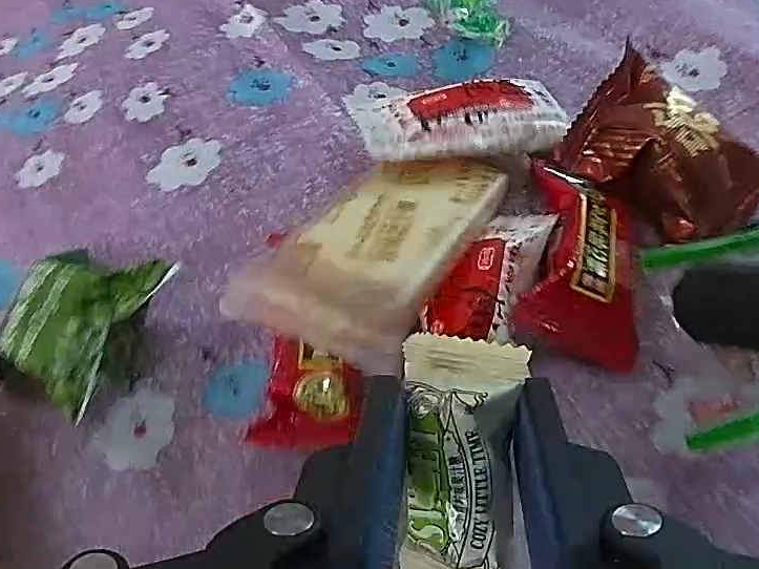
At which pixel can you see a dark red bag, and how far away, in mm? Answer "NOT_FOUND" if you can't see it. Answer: (665,143), 176mm
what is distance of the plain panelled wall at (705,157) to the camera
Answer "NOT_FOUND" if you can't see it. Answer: NOT_FOUND
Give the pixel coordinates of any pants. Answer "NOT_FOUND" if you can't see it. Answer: NOT_FOUND
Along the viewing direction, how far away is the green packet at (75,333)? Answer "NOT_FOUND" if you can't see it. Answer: 144mm.
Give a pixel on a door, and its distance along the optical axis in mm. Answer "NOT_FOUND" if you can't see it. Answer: NOT_FOUND
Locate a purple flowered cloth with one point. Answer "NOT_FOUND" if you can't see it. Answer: (43,48)
